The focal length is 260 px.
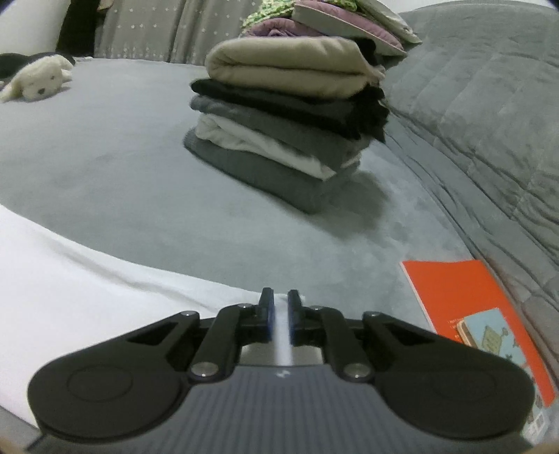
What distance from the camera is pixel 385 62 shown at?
755mm

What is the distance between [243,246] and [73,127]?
1.209ft

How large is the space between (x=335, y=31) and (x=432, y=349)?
0.938m

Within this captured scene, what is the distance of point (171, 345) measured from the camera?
0.064 metres

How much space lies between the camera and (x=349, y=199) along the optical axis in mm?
336

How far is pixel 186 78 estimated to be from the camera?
0.789 meters

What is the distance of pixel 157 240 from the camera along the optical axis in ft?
0.621

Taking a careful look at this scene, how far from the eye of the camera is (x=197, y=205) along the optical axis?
24.0cm

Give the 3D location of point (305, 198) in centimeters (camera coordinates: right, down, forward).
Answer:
(2.6, -3.6, 27.8)

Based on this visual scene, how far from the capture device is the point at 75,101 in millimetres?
399

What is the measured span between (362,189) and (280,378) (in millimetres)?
353

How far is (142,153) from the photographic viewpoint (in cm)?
28.9

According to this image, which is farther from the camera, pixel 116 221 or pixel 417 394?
pixel 116 221

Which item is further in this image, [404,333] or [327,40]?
[327,40]

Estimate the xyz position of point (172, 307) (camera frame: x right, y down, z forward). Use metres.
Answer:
(-0.068, 0.047, 0.149)

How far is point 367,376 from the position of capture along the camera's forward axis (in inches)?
2.06

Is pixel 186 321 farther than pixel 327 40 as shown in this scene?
No

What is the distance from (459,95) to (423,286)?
0.506 meters

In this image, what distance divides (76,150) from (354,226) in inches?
14.49

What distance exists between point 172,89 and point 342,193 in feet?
1.915

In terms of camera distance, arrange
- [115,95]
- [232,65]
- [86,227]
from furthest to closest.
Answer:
1. [115,95]
2. [232,65]
3. [86,227]

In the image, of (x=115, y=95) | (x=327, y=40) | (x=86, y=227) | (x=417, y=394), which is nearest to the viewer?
(x=417, y=394)

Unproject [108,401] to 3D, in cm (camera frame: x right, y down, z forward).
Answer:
(-3.7, 3.6, 3.8)
